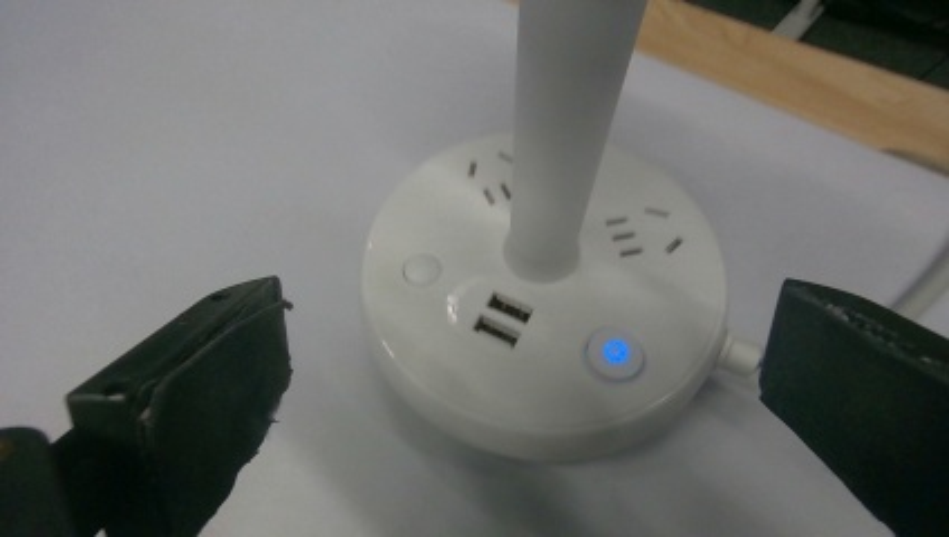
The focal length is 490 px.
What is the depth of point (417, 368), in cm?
13.6
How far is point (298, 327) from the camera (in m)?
0.175
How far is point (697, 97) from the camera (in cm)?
23.9
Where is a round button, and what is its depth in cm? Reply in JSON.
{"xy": [614, 352], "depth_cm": 13.6}
